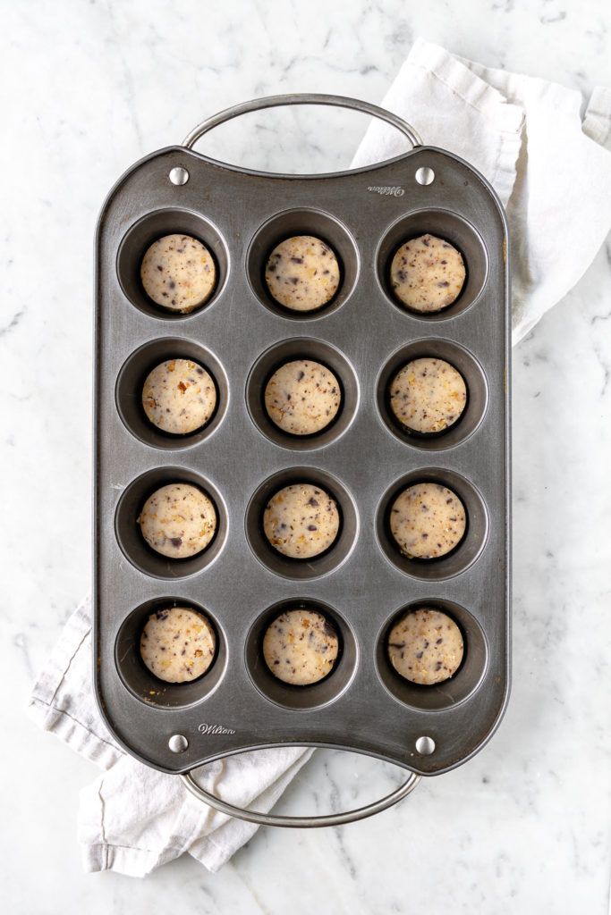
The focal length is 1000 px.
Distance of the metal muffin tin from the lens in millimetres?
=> approx. 632 millimeters
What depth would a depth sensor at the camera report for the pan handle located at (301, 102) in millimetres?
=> approx. 632 millimeters
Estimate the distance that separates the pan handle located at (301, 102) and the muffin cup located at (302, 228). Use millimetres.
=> approx. 78 millimeters
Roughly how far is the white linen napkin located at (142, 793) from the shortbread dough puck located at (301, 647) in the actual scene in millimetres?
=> approx. 158 millimeters
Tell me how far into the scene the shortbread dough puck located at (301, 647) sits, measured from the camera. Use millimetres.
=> approx. 654 millimeters
